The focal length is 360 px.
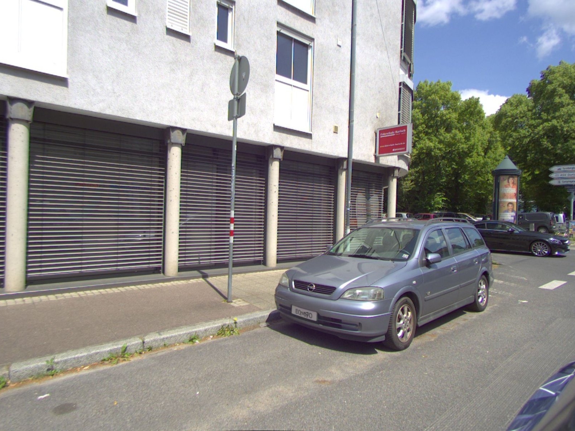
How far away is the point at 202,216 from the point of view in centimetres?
743

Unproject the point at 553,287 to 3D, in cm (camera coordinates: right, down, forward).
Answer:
(564, 147, 801)

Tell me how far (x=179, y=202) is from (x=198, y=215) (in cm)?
61

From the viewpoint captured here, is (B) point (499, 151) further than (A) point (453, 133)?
Yes

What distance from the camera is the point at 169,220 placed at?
21.5 feet

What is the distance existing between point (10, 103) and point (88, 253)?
8.27ft

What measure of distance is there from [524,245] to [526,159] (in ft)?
69.8

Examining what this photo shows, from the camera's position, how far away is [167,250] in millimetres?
6548

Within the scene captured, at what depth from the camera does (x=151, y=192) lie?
21.9 ft

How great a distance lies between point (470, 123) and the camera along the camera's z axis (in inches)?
1633

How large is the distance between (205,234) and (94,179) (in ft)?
7.93

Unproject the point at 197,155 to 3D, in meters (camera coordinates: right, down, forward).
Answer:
(-1.85, -1.19, 7.20)

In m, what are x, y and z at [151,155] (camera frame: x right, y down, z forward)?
(-2.63, -1.12, 6.73)

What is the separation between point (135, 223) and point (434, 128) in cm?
4055

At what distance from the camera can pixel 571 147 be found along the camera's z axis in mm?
28973

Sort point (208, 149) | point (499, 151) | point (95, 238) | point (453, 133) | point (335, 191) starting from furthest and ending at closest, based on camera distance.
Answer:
1. point (499, 151)
2. point (453, 133)
3. point (335, 191)
4. point (208, 149)
5. point (95, 238)

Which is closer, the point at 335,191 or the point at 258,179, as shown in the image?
the point at 258,179

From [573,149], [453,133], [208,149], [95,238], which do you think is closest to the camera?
[95,238]

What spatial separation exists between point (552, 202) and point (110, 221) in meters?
37.3

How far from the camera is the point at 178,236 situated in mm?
6941

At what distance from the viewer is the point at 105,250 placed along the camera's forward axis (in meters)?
6.06

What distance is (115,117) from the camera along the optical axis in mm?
5990

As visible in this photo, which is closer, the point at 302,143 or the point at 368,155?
the point at 302,143
